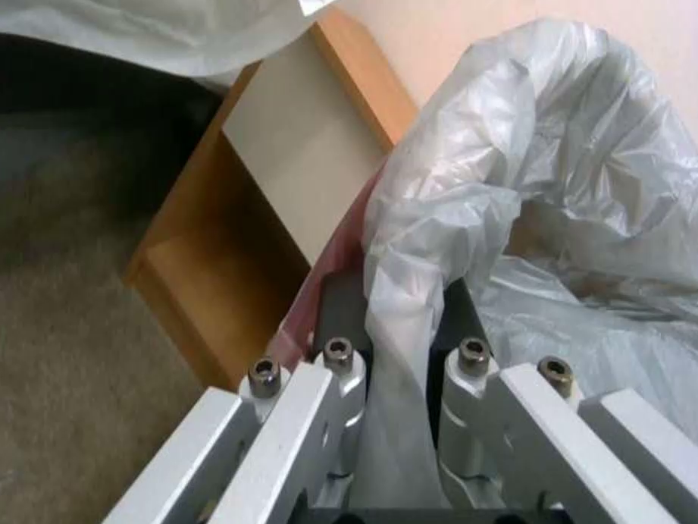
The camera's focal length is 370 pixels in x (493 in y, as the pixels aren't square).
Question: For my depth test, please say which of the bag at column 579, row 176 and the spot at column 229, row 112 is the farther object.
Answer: the spot at column 229, row 112

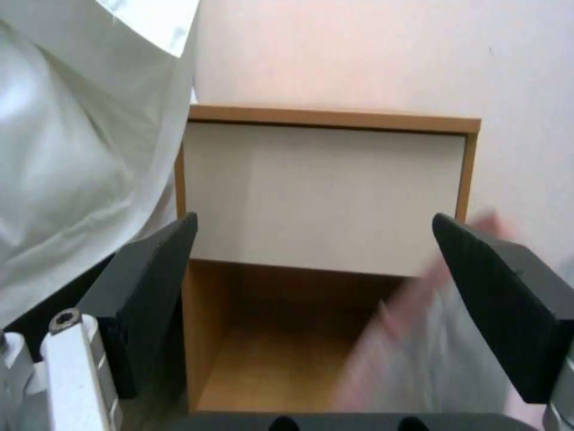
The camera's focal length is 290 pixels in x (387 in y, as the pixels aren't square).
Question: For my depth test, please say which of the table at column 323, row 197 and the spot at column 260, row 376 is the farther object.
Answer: the spot at column 260, row 376

